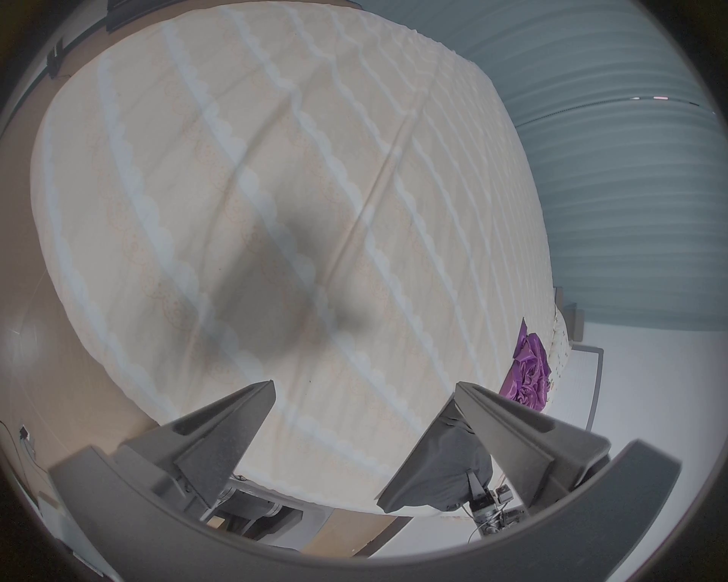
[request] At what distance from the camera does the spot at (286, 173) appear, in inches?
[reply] 5.2 inches.
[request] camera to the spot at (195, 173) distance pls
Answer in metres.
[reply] 0.096 metres.
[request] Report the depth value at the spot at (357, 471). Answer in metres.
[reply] 0.182 metres.
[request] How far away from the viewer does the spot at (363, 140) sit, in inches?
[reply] 6.6 inches.
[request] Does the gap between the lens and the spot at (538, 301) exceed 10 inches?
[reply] Yes.
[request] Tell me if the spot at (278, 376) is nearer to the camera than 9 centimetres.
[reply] No.
